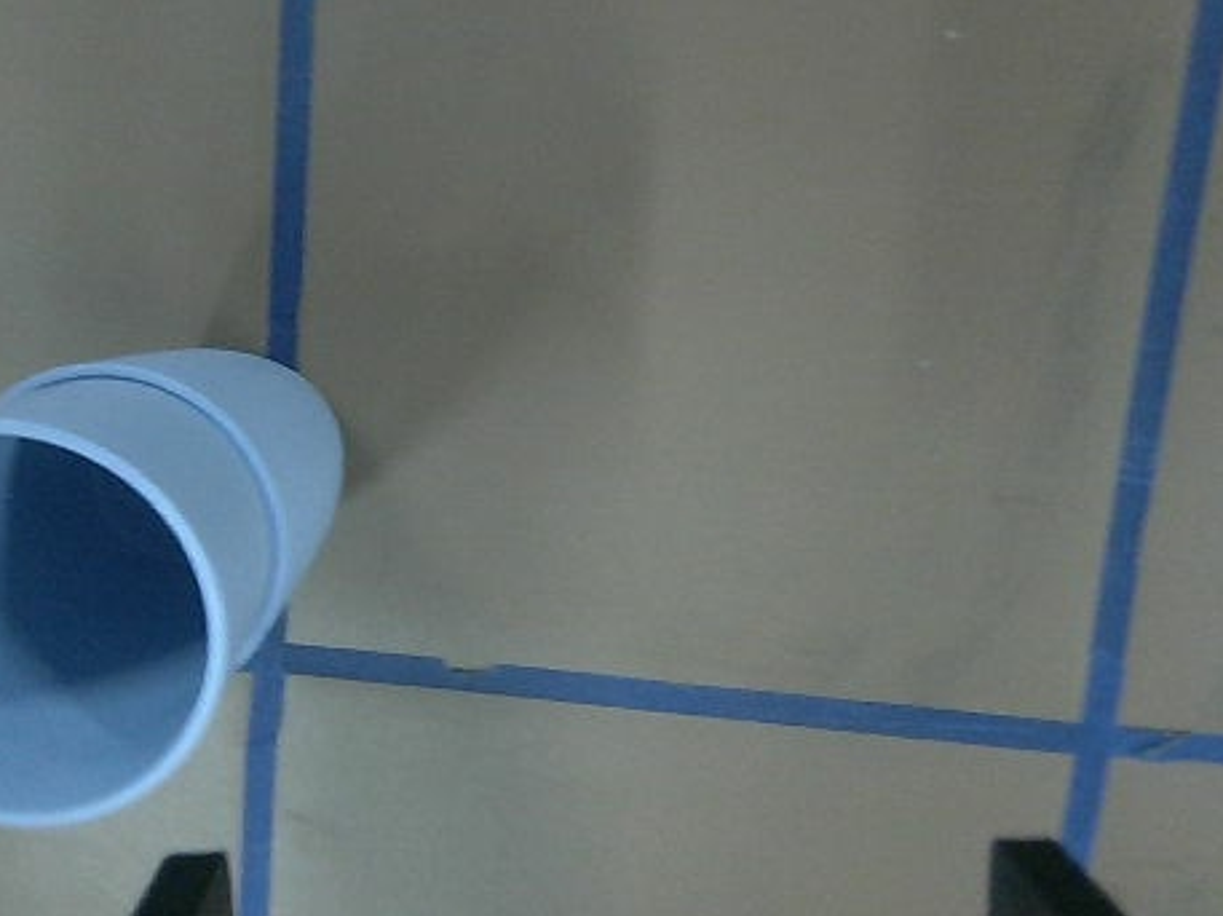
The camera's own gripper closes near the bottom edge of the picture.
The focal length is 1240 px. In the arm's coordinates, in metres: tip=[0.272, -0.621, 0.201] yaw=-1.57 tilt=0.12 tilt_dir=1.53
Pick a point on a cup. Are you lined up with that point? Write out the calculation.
Cup: at (38, 582)
Going straight down, the gripper lands at: (638, 546)
Offset right in the image ≈ -0.138 m
Offset up in the image ≈ 0.009 m (measured in the arm's xy plane; from this camera angle, the point appears below the landing spot)
Image right, in the arm's axes = (cos(yaw), sin(yaw)) = (cos(-1.57), sin(-1.57)) = (0.001, -1.000)
Image up, in the arm's axes = (-sin(yaw), cos(yaw)) = (1.000, 0.001)
Move = offset right × image right + offset up × image up = -0.138 × (0.001, -1.000) + 0.009 × (1.000, 0.001) = (0.009, 0.138) m
New position = tip + move = (0.272, -0.621) + (0.009, 0.138) = (0.281, -0.483) m
Distance to move = √(0.009² + 0.138²) = 0.138 m
Lined up (within 0.02 m)? 0.138 ≥ 0.02, so no
